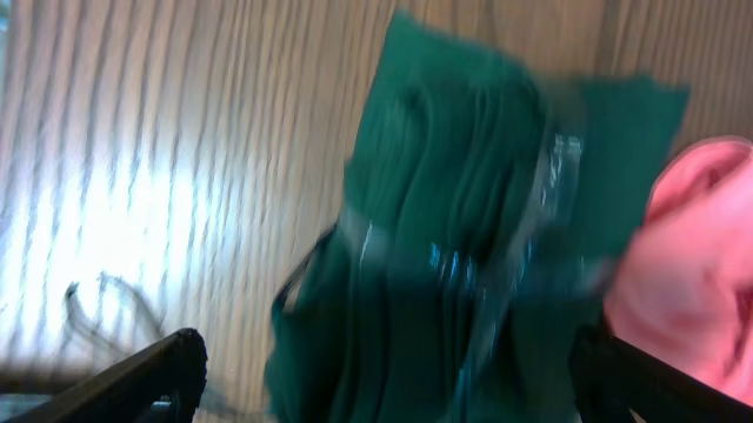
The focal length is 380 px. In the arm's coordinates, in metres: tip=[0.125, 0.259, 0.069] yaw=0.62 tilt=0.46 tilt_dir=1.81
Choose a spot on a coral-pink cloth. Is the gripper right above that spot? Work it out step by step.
Coral-pink cloth: pixel (678, 303)
Spot straight below the gripper: (355, 303)
Error right in the picture: about 0.149 m
Error up in the picture: about -0.008 m
Picture right, in the arm's axes = (cos(yaw), sin(yaw)) = (cos(0.62), sin(0.62)) = (0.814, 0.581)
Picture up, in the arm's axes = (-sin(yaw), cos(yaw)) = (-0.581, 0.814)
Move = error right * picture right + error up * picture up = 0.149 * (0.814, 0.581) + (-0.008) * (-0.581, 0.814) = (0.126, 0.080) m
New position = tip + move = (0.125, 0.259) + (0.126, 0.080) = (0.251, 0.339) m
Length of the move = sqrt(0.126^2 + 0.080^2) = 0.149 m
Lined up (within 0.02 m)? 0.149 >= 0.02, so no
